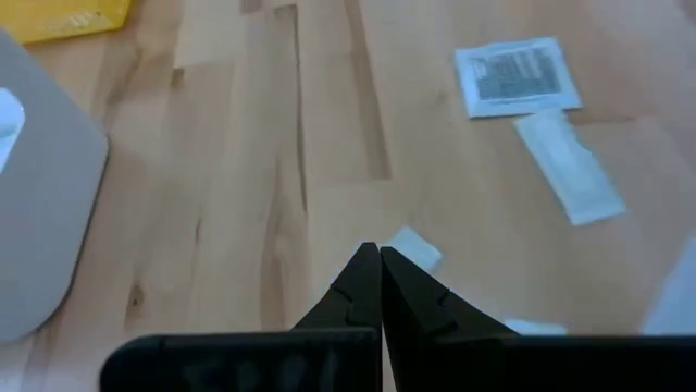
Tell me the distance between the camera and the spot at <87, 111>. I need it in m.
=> approx. 0.227 m
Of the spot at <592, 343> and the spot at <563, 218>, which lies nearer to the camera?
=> the spot at <592, 343>
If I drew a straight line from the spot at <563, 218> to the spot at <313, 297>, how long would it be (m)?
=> approx. 0.114 m
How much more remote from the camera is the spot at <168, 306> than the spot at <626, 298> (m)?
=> approx. 0.025 m
